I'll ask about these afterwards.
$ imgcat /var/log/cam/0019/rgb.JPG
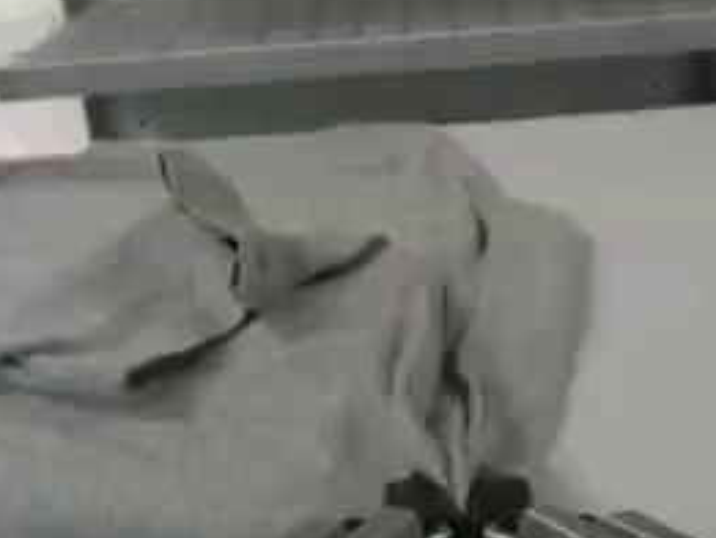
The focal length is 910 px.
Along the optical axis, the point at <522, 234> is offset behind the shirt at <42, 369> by fifty-seven millimetres.
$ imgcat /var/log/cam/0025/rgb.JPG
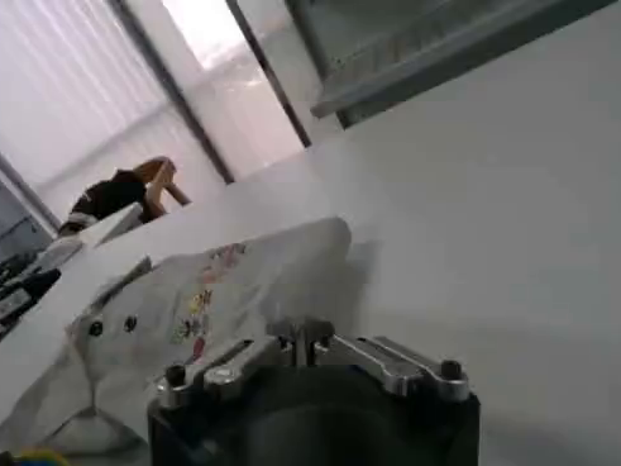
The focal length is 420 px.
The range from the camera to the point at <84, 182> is two thousand two hundred forty-nine millimetres.
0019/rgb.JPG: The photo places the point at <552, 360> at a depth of two hundred eighty-five millimetres.
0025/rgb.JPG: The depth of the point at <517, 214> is two hundred sixty-three millimetres.
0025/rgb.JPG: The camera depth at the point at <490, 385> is one hundred seventy-nine millimetres.
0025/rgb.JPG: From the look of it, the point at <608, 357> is one hundred sixty-five millimetres from the camera.
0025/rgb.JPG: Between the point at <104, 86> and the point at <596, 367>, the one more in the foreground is the point at <596, 367>.
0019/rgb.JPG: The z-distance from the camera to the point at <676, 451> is two hundred thirty-nine millimetres.
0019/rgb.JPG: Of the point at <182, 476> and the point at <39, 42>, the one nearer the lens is the point at <182, 476>.
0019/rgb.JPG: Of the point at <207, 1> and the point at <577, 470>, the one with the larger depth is the point at <207, 1>.
